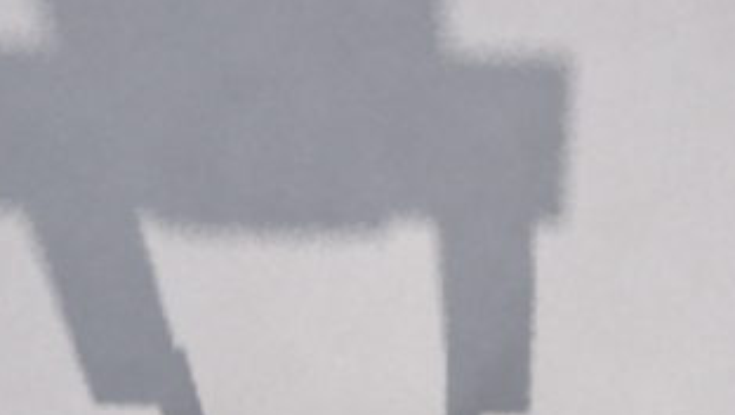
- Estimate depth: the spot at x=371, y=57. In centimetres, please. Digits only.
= 12.0
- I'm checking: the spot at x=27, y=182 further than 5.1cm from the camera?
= yes
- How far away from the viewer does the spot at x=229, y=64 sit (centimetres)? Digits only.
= 12.1
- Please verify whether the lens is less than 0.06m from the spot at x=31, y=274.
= no
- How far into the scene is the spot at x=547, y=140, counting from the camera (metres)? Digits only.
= 0.121
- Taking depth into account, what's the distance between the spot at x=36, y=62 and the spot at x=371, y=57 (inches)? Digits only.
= 2.3
